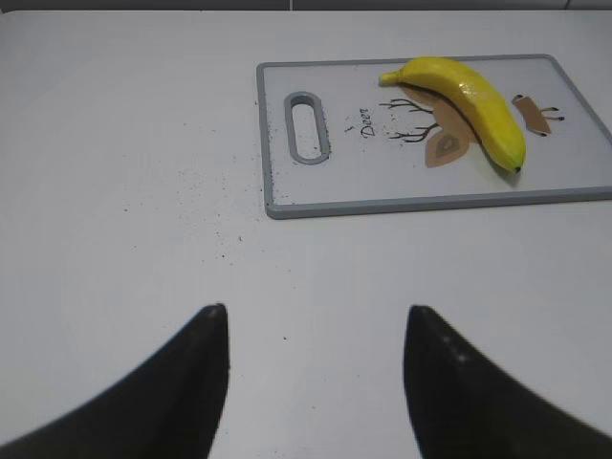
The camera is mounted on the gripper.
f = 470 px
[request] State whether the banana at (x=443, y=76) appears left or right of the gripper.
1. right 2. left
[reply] 1
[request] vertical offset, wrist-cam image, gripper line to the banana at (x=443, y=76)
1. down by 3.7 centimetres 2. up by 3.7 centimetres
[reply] 2
